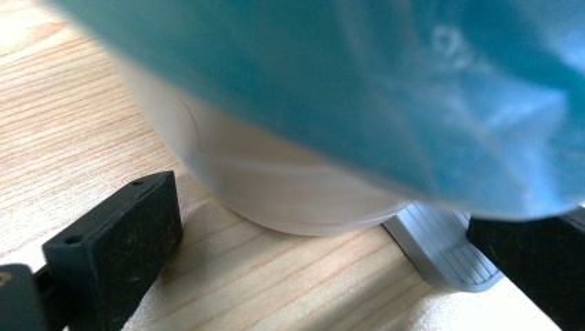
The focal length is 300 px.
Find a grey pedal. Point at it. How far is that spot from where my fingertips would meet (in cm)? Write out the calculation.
Where the fingertips would meet: pixel (318, 185), depth ≈ 11.4 cm
Grey pedal: pixel (440, 251), depth ≈ 8.4 cm
Ahead = object depth - fingertip depth = 8.4 - 11.4 = -3.0 cm
Right of the fingertips ≈ 3.2 cm
Down from the fingertips ≈ 1.7 cm
Straight-line distance = sqrt(ahead^2 + right^2 + down^2) = sqrt((-3.0)^2 + 3.2^2 + 1.7^2) = 4.7 cm
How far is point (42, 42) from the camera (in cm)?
13.0
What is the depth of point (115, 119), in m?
0.115
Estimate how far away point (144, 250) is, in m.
0.068
